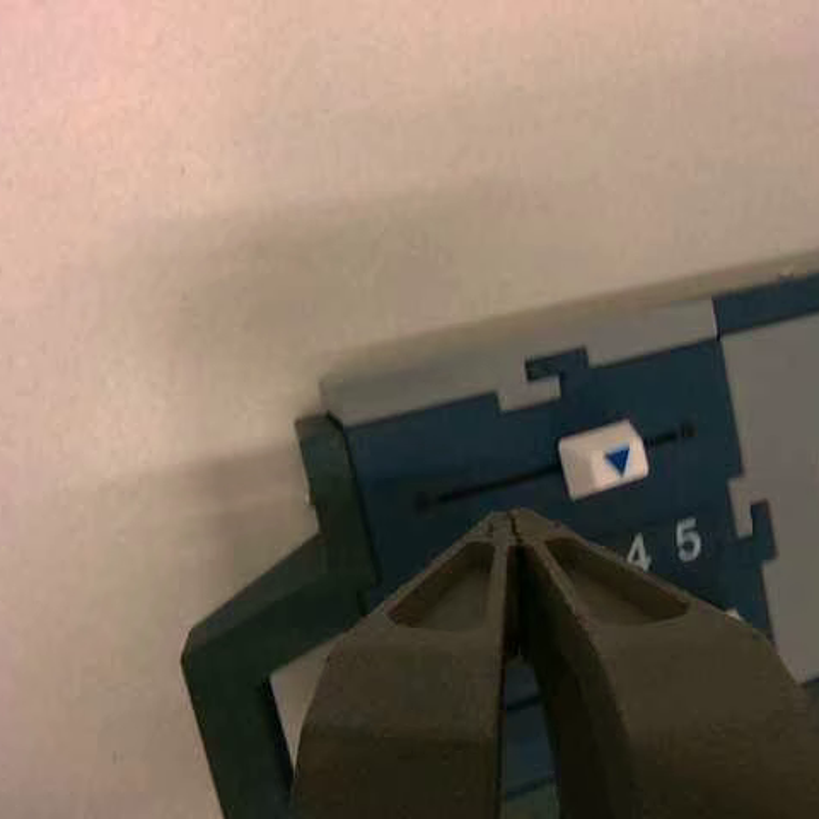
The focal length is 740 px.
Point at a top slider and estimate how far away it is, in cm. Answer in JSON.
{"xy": [603, 459], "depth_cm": 17.1}
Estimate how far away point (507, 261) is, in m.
0.263
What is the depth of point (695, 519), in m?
0.191
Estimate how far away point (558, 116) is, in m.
0.265
